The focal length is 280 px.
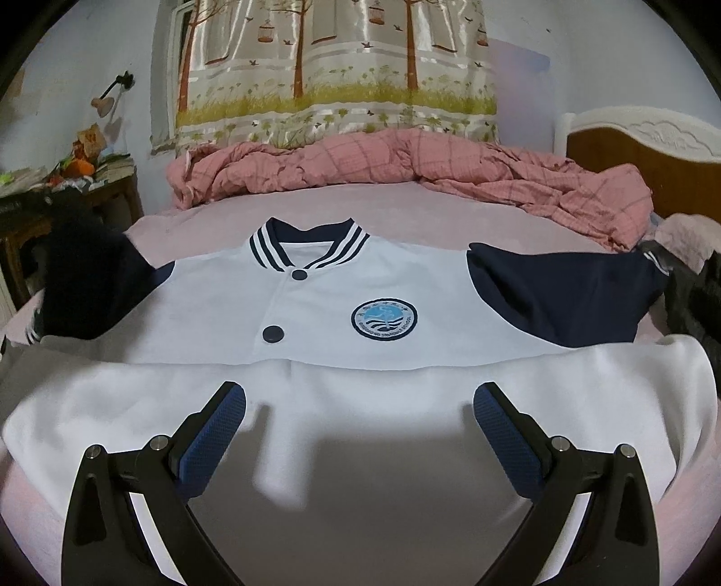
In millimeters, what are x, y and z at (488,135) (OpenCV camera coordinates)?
(619, -797, 1038)

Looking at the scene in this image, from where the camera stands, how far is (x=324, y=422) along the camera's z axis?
0.435ft

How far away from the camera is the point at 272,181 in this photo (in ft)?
2.790

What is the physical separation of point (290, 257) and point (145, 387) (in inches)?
10.69

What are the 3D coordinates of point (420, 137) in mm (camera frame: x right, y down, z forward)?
(213, -574, 825)

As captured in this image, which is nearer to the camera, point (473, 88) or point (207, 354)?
point (207, 354)

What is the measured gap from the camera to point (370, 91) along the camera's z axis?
881mm

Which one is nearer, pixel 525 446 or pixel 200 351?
pixel 525 446

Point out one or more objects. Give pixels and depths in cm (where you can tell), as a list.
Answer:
- round blue badge (384,319): 24.7 cm
- crumpled pink checked quilt (405,162): 87.9 cm
- curtain (333,67): 83.3 cm
- wooden headboard (653,157)
- cluttered side table (112,185)
- white varsity jacket (361,288): 29.8 cm

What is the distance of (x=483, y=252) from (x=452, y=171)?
1.901ft

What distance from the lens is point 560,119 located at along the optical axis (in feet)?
3.079

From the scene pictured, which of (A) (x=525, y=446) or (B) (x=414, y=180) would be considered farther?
(B) (x=414, y=180)

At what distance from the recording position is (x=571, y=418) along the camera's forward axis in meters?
0.108

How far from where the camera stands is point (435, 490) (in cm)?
10.2

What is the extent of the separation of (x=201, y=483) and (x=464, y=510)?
10.8 cm

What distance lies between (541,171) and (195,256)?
0.892 metres

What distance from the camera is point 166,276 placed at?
0.331 m

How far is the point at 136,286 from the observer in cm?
27.1
